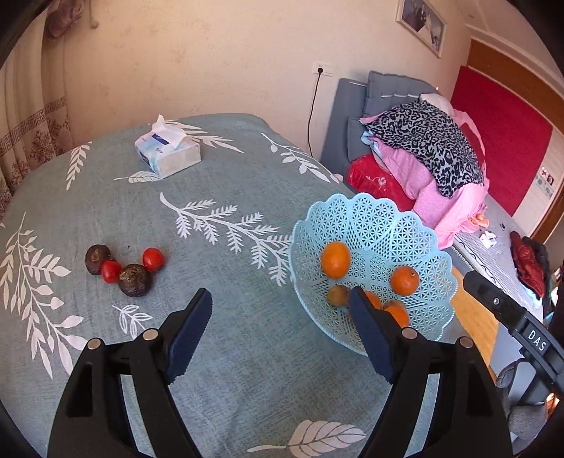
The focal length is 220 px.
The large orange at (335,256): how wide?
[A] 2.2 cm [B] 3.5 cm [C] 1.3 cm
B
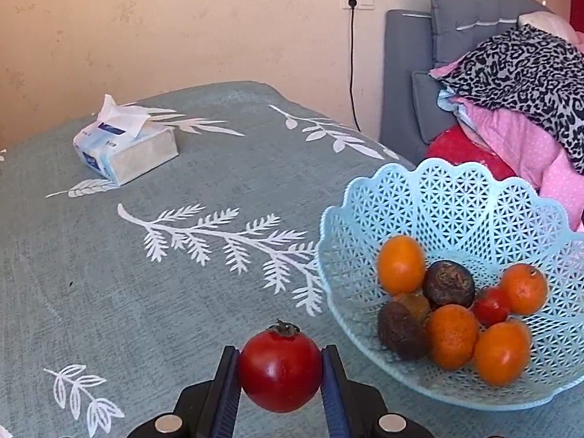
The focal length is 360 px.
The red fruit at (278,362): how wide?
[A] 0.6 cm [B] 0.3 cm [C] 1.3 cm [D] 2.8 cm
D
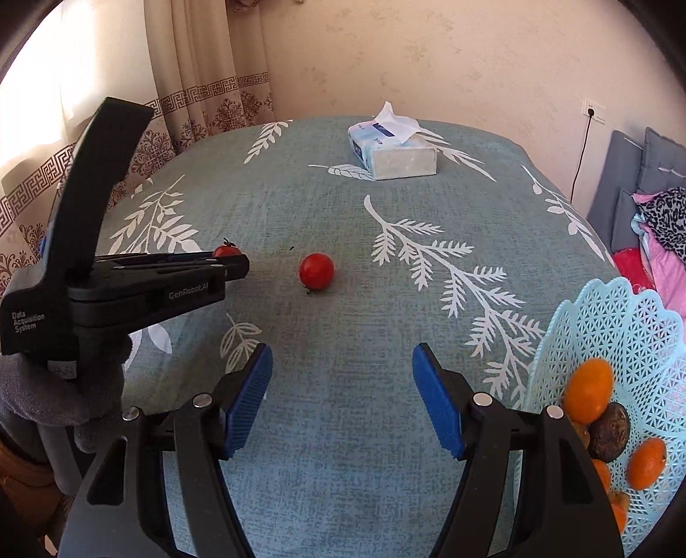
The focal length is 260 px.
The small red fruit at (317,266): how wide?
[A] 4.9 cm [B] 2.5 cm [C] 0.7 cm [D] 1.3 cm
B
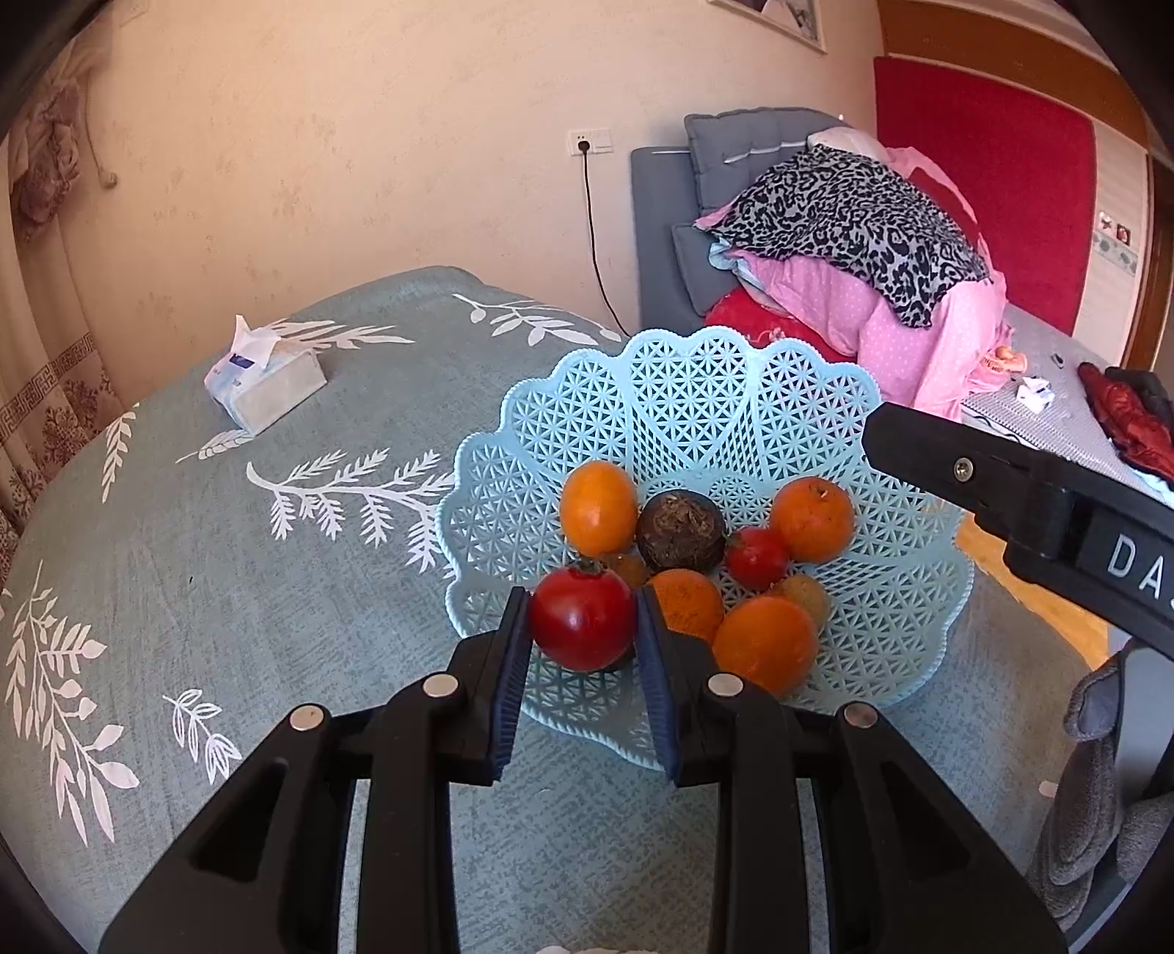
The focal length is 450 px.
The tomato at (580,607): how wide?
[A] 2.9 cm [B] 1.6 cm
A
